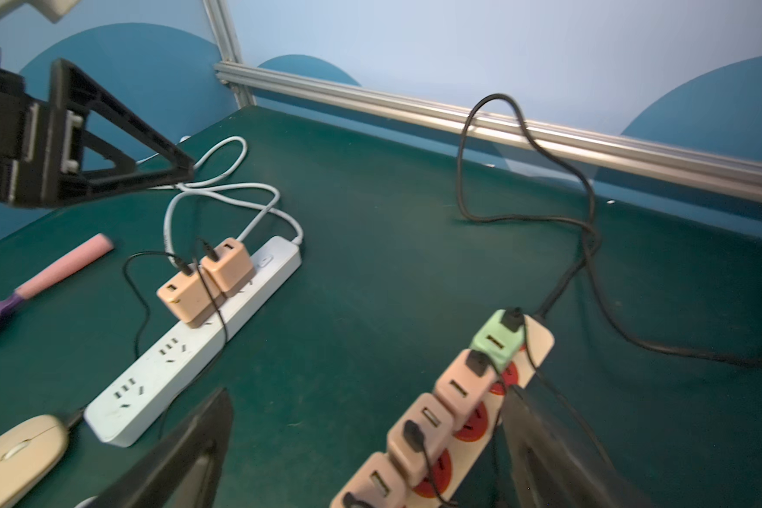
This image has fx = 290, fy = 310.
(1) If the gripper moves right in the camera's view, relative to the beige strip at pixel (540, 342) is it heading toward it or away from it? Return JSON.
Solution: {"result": "toward it"}
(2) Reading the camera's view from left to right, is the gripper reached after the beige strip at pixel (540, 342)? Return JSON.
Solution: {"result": "no"}
